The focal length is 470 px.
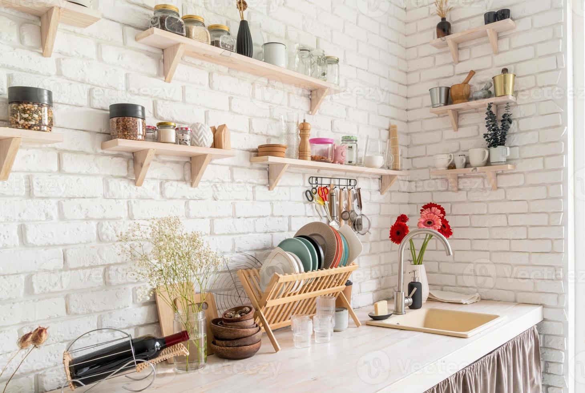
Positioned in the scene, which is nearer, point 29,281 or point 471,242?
point 29,281

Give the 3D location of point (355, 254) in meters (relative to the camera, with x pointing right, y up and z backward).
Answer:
(0.29, -0.26, -2.12)

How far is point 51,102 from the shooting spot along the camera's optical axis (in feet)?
4.35

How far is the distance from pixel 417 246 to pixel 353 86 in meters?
1.10

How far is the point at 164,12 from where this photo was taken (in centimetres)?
162

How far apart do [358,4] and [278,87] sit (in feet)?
2.90

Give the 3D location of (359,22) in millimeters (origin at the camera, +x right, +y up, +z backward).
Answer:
(386, 1001, -2680)

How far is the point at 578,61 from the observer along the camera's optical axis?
8.13 ft

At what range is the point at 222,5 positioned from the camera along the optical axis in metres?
1.93

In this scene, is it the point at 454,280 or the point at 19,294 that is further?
the point at 454,280

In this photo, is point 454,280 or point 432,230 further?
point 454,280

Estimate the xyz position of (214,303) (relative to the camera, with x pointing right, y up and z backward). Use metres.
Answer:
(-0.30, -0.41, -1.79)

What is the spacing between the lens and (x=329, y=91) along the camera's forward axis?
7.53 feet

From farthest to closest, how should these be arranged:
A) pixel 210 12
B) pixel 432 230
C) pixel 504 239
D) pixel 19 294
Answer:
pixel 504 239 > pixel 432 230 > pixel 210 12 > pixel 19 294

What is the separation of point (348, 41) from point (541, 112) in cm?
111

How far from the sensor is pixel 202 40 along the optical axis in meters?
1.72

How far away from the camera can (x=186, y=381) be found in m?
1.42

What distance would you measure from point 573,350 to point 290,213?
167cm

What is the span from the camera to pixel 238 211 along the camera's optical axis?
197cm

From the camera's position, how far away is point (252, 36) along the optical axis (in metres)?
2.04

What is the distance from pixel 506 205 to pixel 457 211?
286 mm

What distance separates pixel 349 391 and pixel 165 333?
69cm

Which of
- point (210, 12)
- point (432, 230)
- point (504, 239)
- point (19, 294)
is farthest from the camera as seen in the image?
point (504, 239)
